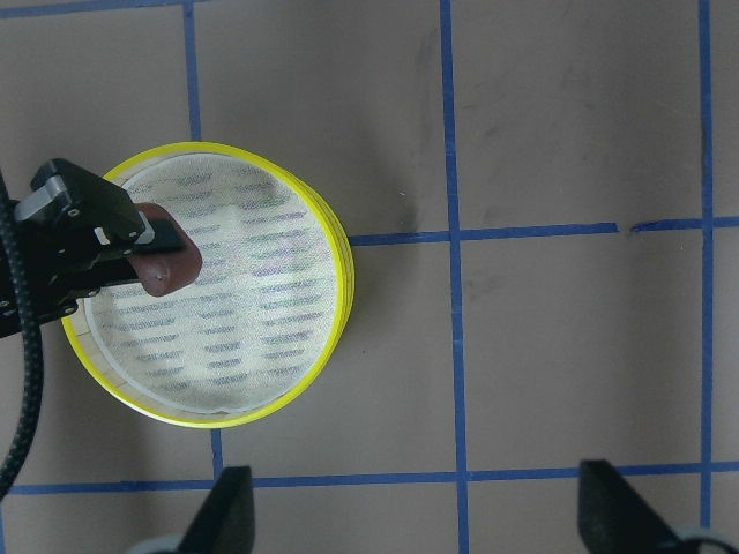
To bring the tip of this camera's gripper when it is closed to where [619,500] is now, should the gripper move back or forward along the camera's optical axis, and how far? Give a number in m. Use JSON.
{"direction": "back", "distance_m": 0.037}

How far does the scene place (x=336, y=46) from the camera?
0.496 m

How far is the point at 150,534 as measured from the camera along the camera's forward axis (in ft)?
1.796

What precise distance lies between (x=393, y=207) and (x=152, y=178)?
21.1cm

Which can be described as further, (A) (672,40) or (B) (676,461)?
(B) (676,461)

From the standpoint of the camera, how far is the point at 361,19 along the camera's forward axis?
493 millimetres

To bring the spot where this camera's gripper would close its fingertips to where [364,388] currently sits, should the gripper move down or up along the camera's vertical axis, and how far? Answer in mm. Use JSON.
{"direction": "down", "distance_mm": 53}

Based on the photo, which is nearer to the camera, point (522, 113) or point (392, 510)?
point (522, 113)

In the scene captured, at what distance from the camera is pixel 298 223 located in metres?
0.423

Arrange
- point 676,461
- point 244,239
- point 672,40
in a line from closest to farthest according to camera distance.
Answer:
point 244,239 → point 672,40 → point 676,461

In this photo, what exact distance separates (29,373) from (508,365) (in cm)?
39.2

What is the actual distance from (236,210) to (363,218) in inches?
5.11

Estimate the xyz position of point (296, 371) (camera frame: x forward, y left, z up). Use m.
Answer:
(0.433, 0.065, -0.079)

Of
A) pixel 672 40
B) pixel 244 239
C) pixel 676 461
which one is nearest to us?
pixel 244 239

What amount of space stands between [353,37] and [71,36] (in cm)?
27.1

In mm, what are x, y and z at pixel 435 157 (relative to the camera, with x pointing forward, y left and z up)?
(502, -56, 109)

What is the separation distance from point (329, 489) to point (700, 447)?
0.365 m

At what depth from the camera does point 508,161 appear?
49.9 cm

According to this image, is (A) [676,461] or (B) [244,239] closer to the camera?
(B) [244,239]

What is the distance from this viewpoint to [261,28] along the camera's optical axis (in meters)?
0.498

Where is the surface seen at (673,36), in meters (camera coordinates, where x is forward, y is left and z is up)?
(0.484, -0.271, 0.216)

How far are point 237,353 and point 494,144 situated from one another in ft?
0.977

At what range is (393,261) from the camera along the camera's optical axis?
51.2 centimetres

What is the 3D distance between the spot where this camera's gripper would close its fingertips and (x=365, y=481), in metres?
0.402

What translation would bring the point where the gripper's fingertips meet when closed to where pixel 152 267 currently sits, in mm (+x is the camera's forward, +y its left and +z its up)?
(167, 147, 64)

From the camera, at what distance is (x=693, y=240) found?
0.499m

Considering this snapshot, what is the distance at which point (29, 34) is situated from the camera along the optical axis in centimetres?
50.8
